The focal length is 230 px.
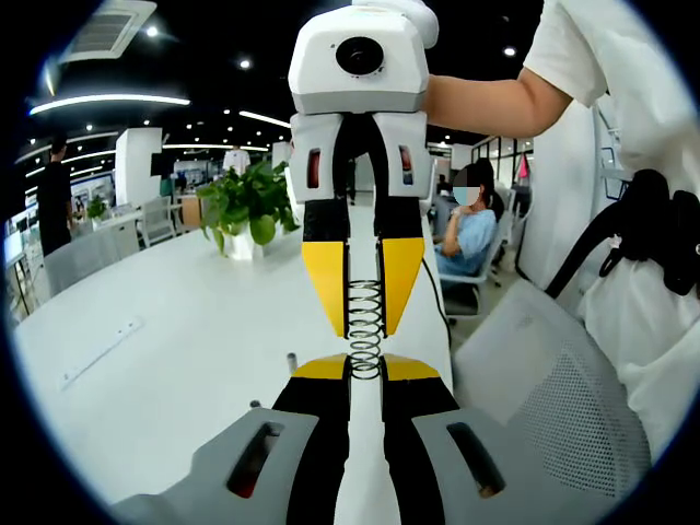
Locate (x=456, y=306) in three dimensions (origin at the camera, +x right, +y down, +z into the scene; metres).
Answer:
(0.476, 0.248, 1.057)

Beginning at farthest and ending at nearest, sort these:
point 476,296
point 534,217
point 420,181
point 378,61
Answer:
point 534,217 > point 476,296 > point 420,181 > point 378,61

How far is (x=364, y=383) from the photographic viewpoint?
273 millimetres

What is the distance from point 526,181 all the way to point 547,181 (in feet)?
1.098

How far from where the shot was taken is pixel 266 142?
536.1 centimetres

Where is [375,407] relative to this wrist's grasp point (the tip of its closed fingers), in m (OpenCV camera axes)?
(0.015, 0.123, 0.120)

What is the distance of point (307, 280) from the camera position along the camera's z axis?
55.5 centimetres

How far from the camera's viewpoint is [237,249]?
64.4 cm

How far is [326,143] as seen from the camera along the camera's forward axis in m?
0.118

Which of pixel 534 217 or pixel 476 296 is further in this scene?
pixel 534 217

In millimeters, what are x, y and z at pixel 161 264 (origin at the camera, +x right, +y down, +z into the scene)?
(-691, 26, 584)

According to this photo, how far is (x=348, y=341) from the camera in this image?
13.94 inches

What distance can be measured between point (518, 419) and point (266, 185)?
69.7 centimetres

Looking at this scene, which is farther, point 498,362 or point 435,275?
point 435,275

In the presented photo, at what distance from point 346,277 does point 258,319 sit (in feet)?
1.158

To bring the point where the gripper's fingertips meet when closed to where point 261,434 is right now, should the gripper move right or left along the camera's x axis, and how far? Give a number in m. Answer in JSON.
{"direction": "left", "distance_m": 0.031}

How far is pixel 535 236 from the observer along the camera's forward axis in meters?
2.228

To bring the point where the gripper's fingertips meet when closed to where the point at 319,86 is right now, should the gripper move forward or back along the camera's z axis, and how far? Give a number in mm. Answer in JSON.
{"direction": "back", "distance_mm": 19}

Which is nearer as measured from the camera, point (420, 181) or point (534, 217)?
point (420, 181)

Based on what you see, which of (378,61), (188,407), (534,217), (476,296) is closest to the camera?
(378,61)

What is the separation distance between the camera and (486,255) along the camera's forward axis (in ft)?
3.306

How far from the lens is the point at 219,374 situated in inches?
9.93

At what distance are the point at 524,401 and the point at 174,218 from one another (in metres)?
3.649

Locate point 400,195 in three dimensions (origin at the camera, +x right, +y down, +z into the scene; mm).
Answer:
(21, -31, 113)

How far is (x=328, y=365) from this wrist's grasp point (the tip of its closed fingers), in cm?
3.1

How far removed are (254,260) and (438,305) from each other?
533 millimetres

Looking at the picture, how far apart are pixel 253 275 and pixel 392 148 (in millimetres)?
547
